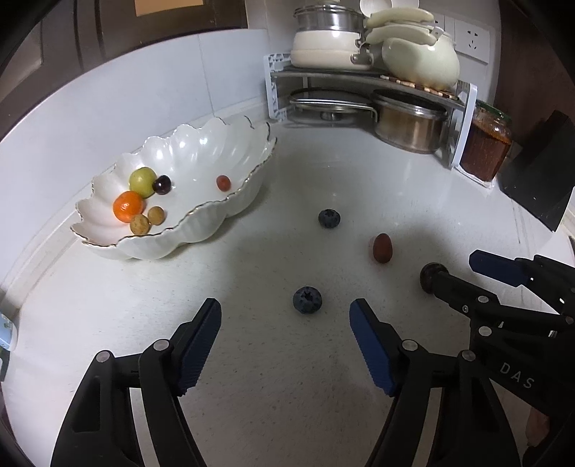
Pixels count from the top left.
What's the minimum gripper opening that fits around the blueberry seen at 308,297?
2.2 cm
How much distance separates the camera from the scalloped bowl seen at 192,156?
33.1 cm
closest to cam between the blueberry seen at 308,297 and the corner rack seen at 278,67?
The blueberry
